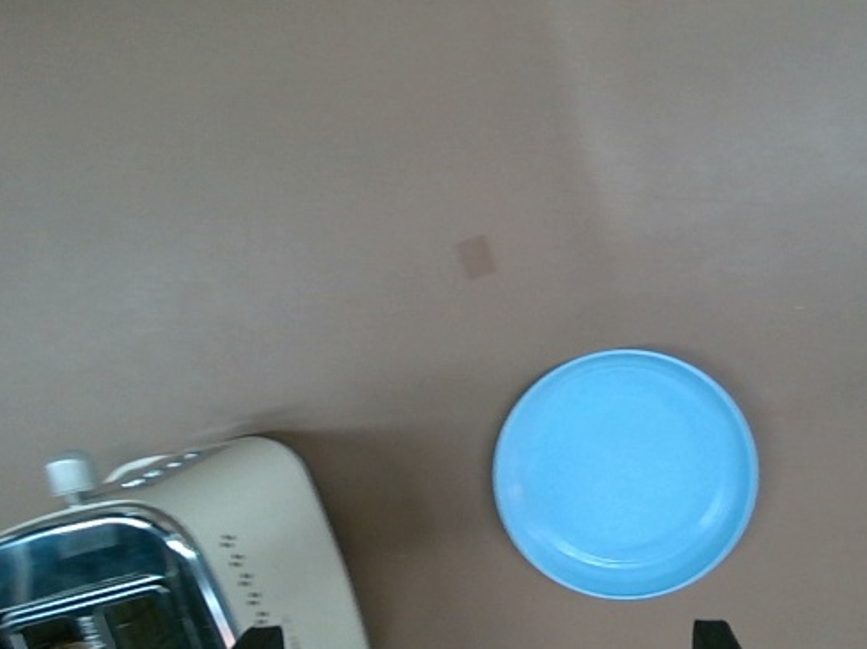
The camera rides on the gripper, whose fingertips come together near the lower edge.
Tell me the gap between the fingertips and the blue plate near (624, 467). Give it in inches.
approx. 15.1 inches
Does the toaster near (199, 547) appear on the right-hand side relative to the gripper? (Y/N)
N
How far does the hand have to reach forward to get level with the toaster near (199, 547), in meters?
approx. 0.220 meters
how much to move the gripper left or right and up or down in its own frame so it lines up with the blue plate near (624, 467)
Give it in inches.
right: 3.1 inches / down: 1.6 inches
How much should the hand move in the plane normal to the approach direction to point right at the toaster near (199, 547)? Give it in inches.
left: 7.2 inches / down: 2.1 inches
